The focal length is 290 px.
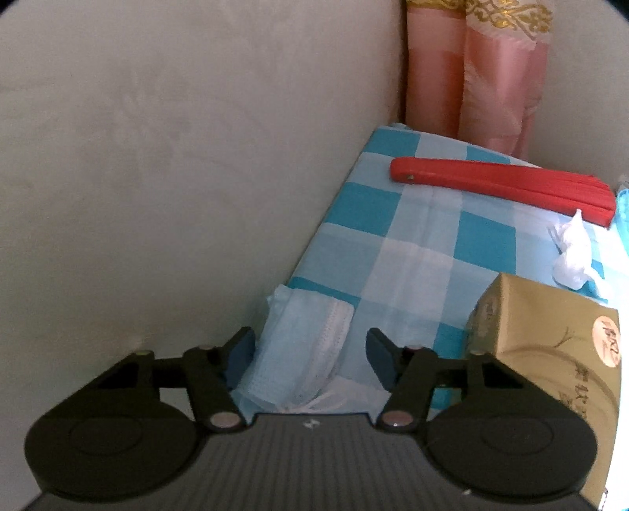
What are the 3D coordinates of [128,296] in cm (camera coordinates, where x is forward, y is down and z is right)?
(9.2, 1.2, -6.7)

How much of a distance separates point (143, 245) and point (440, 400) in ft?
0.556

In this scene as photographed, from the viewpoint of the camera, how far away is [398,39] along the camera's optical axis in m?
0.323

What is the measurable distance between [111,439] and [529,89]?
55.7 centimetres

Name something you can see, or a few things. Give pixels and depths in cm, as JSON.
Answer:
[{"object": "checked tablecloth", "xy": [417, 252], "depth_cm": 21.6}, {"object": "gold tissue pack", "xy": [550, 338], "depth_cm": 10.1}, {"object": "light blue face mask", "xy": [299, 350], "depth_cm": 15.3}]

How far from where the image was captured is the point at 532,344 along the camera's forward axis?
102 millimetres

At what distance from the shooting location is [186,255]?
0.116m

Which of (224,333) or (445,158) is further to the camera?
(445,158)

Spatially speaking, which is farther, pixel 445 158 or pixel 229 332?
pixel 445 158

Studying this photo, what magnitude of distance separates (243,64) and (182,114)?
0.136 ft

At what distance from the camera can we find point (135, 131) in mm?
74

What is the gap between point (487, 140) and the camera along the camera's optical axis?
0.334 meters

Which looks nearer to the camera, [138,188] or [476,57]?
[138,188]

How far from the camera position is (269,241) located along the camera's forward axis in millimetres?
179

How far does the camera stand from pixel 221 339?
0.159 metres

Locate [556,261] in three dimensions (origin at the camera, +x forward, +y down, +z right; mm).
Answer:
(190, -2, 214)

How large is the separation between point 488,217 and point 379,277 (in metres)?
0.124

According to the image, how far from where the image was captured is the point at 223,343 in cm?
16.1
